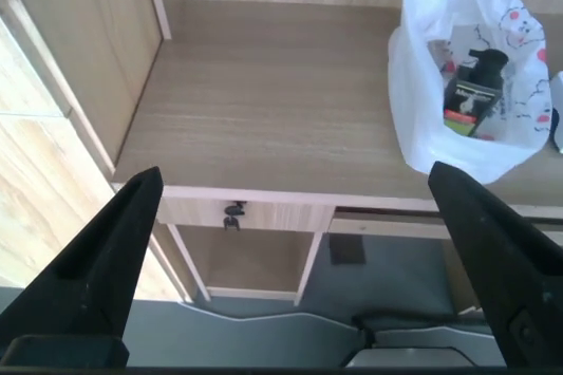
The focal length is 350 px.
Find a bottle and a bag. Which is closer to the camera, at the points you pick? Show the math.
Bottle: pixel (474, 89), depth ≈ 46.2 cm
Bag: pixel (453, 24), depth ≈ 60.9 cm
Comparison: 46.2 < 60.9
Answer: bottle
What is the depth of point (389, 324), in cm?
108.2
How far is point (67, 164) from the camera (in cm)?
47.1
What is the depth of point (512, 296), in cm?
8.6
